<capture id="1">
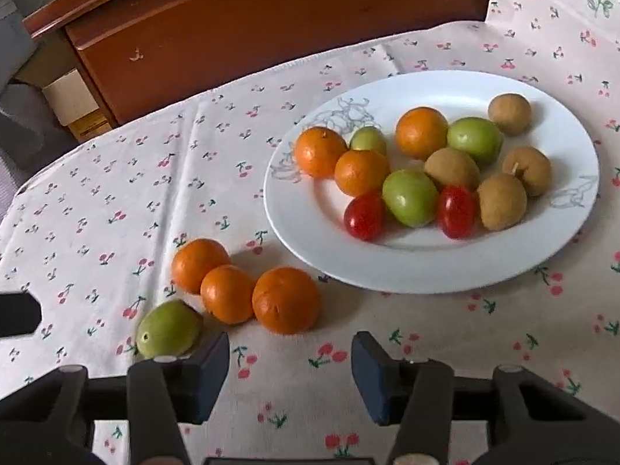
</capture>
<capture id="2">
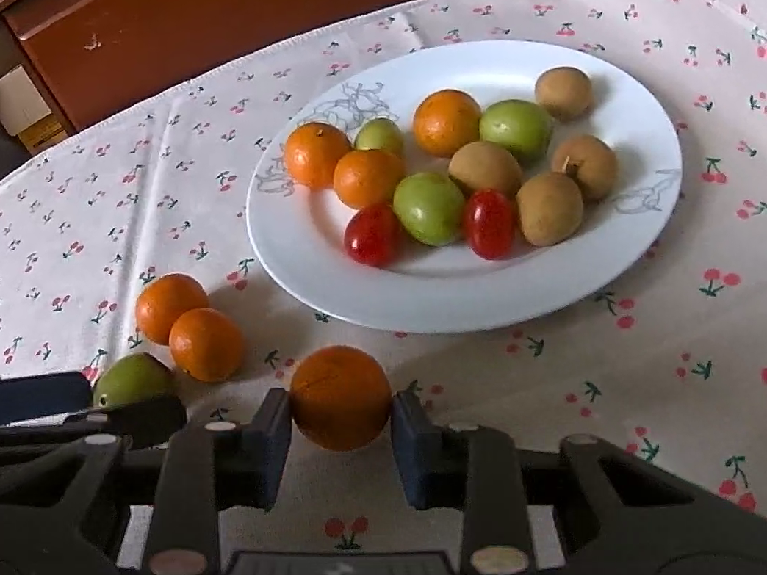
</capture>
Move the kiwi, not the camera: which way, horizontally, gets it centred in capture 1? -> left
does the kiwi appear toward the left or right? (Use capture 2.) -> right
